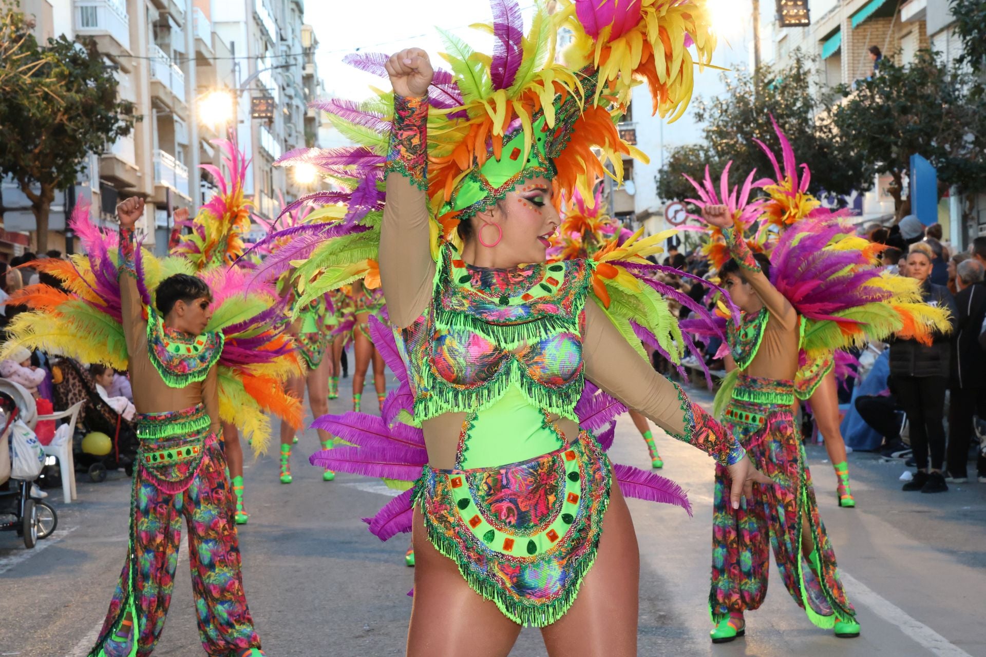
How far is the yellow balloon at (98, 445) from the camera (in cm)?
1158.6
